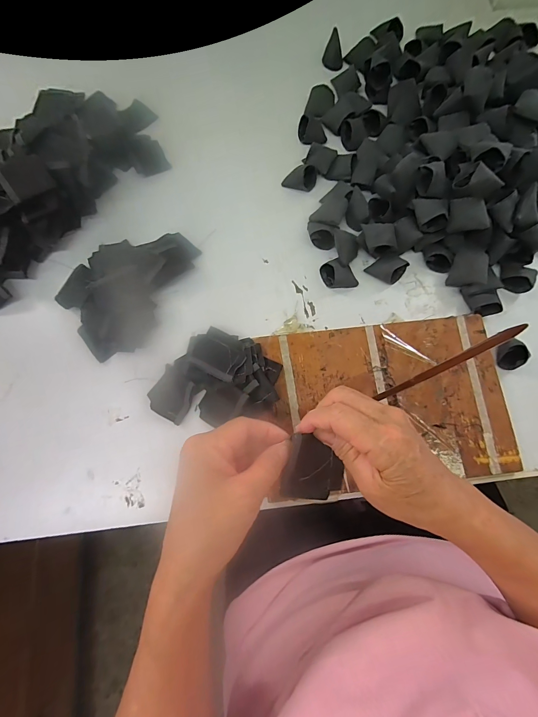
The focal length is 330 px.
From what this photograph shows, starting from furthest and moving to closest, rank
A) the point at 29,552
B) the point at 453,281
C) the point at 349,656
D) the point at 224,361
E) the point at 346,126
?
the point at 29,552 > the point at 346,126 > the point at 453,281 > the point at 224,361 > the point at 349,656

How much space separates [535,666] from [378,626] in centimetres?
9.6

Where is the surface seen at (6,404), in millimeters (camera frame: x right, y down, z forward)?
(-299, 53, 371)

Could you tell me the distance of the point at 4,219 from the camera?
0.374m

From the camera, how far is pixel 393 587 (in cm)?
27.3

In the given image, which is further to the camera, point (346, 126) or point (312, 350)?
point (346, 126)

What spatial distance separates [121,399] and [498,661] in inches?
15.23

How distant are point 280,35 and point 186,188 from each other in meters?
0.323

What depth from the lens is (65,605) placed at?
80.5 cm

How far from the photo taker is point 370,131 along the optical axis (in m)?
0.457

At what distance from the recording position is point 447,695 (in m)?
0.203

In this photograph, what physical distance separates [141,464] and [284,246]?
31.1 cm

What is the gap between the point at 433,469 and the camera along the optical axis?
0.692ft

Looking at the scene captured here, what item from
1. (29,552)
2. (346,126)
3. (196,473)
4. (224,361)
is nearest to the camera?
(196,473)

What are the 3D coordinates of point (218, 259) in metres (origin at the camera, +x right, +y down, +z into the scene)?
(-0.064, -0.126, 0.414)

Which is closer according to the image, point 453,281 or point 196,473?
point 196,473

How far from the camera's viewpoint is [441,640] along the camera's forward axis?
0.232 m

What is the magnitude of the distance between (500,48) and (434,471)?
65.5 centimetres

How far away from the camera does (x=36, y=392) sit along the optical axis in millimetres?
376

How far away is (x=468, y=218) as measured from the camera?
370 mm

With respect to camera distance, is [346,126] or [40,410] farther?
[346,126]

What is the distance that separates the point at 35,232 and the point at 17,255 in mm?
38

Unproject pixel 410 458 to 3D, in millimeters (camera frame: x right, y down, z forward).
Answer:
(88, 62, 203)
